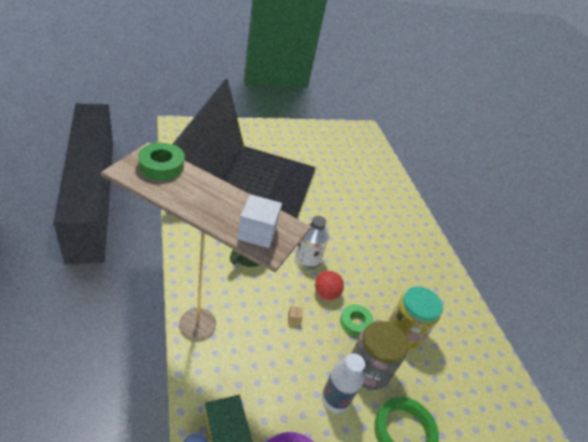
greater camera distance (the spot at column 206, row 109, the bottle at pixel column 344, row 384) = The spot at column 206, row 109
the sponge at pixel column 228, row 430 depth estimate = 27.5 in
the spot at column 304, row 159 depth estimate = 50.6 in
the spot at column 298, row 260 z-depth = 39.1 in
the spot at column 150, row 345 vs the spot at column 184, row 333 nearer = The spot at column 184, row 333
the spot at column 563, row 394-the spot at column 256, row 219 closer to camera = The spot at column 256, row 219
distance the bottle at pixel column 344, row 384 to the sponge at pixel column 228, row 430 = 7.5 in
